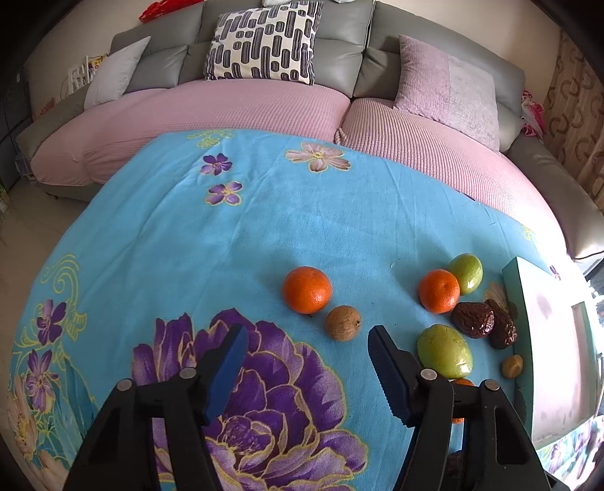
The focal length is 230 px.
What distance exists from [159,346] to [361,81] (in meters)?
0.963

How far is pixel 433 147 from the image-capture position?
1.304 ft

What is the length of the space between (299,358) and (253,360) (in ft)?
0.102

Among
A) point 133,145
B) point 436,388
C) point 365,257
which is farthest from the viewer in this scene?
point 133,145

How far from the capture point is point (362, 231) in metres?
0.225

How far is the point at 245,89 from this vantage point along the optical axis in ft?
1.552

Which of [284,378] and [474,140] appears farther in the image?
[474,140]

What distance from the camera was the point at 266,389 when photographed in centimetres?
13.4

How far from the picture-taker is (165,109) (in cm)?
40.9

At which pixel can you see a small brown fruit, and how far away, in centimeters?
(343, 322), 15.2 centimeters

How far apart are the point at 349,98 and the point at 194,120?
629 millimetres

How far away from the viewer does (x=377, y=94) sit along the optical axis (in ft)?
2.153

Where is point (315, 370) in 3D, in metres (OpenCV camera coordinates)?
(0.007, 0.070, 0.146)

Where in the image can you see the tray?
(547, 339)

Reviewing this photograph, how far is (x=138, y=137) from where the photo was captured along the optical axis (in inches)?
15.10

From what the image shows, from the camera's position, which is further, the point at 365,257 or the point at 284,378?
the point at 365,257

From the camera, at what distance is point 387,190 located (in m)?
0.270

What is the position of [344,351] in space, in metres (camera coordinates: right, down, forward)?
(0.028, 0.061, 0.157)

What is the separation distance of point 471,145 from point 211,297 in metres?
0.707
